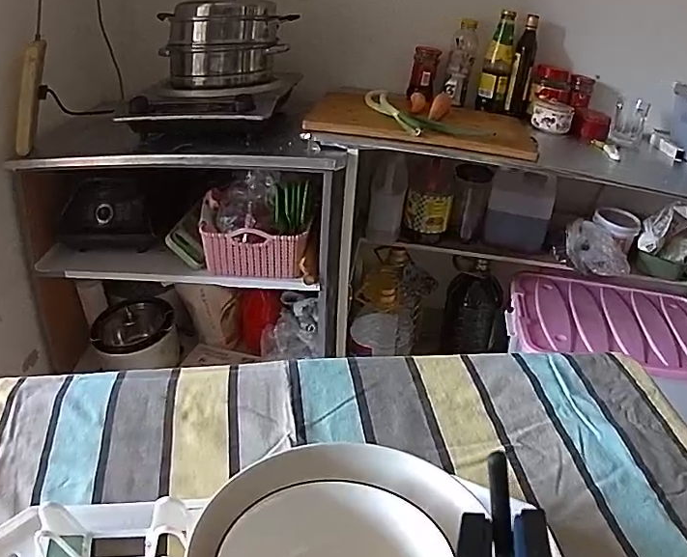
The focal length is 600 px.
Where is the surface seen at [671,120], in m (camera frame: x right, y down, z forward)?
(0.819, -0.447, 1.349)

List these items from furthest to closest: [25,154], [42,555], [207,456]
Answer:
[25,154] > [207,456] > [42,555]

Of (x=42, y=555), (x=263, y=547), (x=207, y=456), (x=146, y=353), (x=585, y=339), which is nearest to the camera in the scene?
(x=263, y=547)

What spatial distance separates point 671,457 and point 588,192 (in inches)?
48.06

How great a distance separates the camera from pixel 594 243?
140.4cm

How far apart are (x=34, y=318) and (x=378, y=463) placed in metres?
1.268

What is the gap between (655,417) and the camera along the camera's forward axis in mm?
457

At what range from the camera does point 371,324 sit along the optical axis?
1.462m

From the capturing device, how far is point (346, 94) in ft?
4.392

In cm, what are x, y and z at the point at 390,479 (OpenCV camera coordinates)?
(2.3, 10.5, 29.9)

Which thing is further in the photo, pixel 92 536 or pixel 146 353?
pixel 146 353

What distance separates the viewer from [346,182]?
1.135m

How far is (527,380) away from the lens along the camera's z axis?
49.9 cm

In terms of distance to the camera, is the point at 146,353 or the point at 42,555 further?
the point at 146,353

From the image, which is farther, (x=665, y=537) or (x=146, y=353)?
(x=146, y=353)

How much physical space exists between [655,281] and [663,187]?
0.469 meters

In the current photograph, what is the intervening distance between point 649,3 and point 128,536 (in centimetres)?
154.3

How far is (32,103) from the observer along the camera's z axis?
1.089 m

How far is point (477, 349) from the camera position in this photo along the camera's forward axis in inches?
61.07

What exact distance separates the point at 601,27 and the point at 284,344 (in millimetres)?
1113

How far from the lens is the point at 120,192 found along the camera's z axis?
127.5cm

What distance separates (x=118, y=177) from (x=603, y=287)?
124.0 centimetres

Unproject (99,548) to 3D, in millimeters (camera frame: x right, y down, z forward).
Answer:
(-168, 161, 333)
